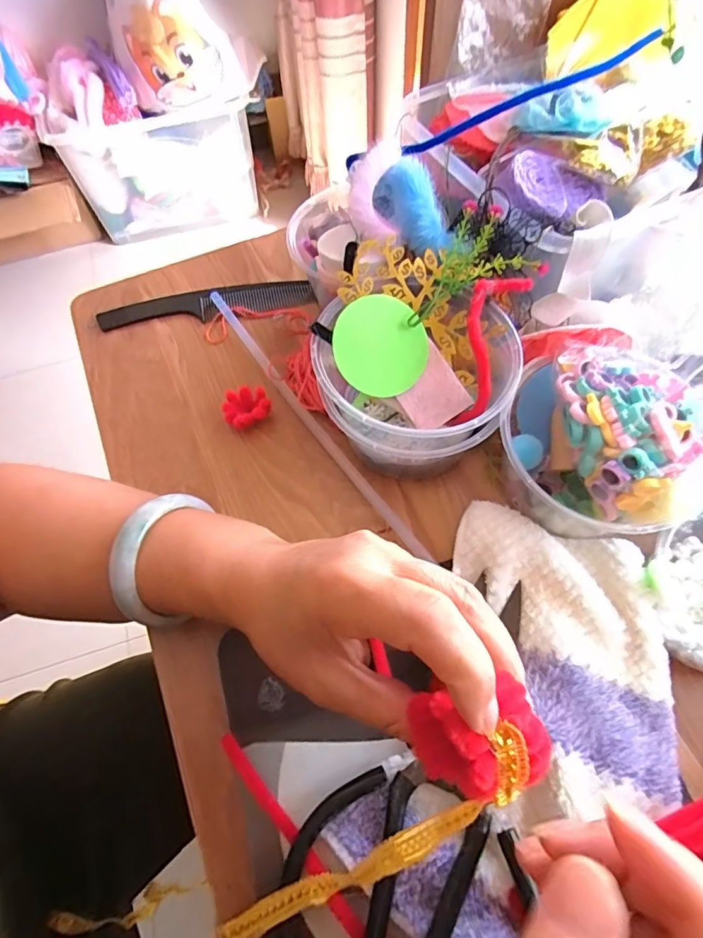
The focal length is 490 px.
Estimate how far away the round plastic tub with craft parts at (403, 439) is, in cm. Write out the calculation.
Edges: (319, 394), (521, 354)
Actual size ~ 12.9 cm
Size in pixels = sqrt((521 - 319)**2 + (394 - 354)**2) = 206 px
Depth = focal length * actual size / size in pixels = 490 * 12.9 / 206 = 30.7 cm
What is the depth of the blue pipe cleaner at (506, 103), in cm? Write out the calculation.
Edges: (345, 167), (661, 36)
Actual size ~ 23.3 cm
Size in pixels = sqrt((661 - 345)**2 + (167 - 36)**2) = 342 px
Depth = focal length * actual size / size in pixels = 490 * 23.3 / 342 = 33.4 cm
